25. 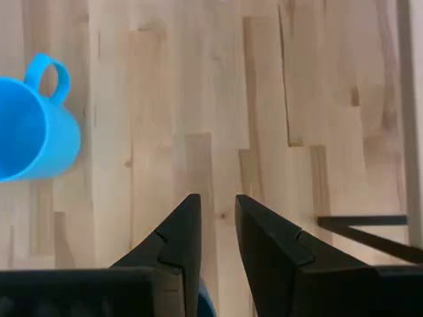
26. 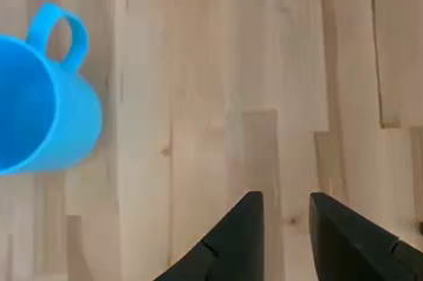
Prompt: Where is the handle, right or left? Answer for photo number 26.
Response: Left.

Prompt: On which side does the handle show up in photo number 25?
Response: Left.

